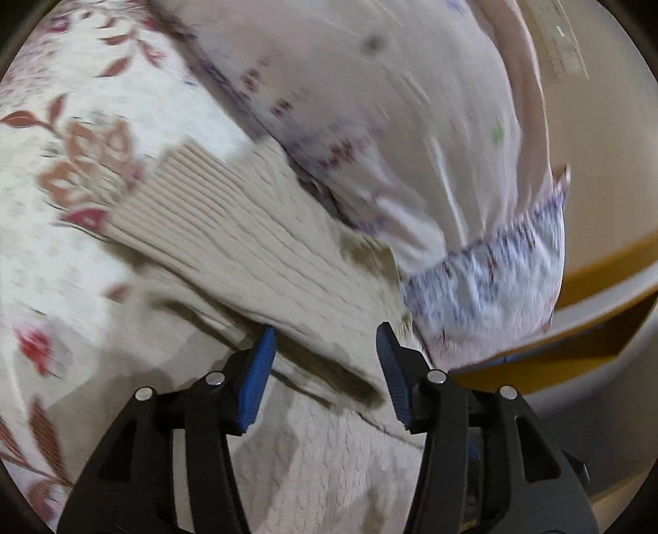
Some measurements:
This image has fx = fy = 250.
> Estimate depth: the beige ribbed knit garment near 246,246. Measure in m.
0.146 m
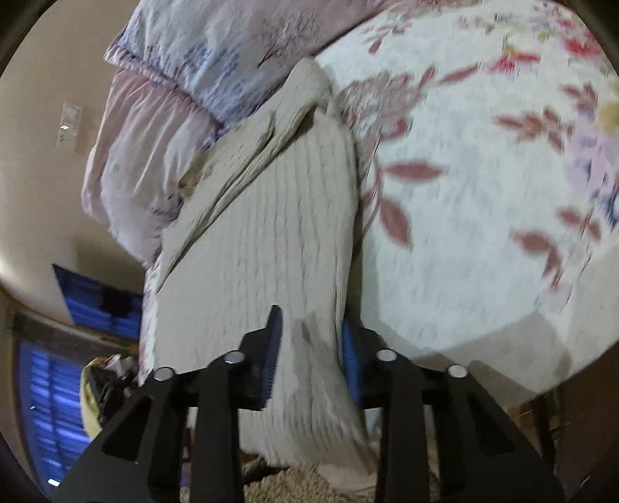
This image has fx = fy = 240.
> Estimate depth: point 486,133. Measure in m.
0.101 m
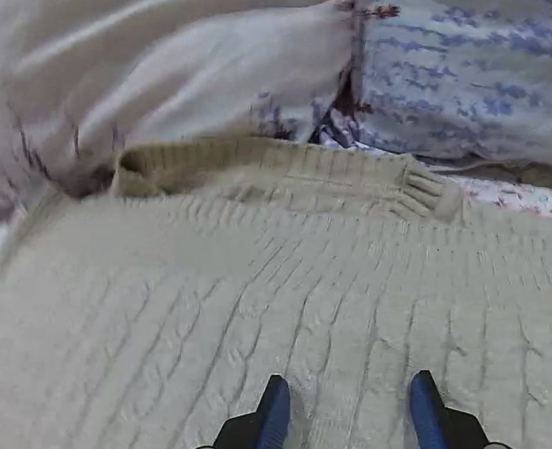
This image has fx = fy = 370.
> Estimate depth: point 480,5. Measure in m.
0.162 m
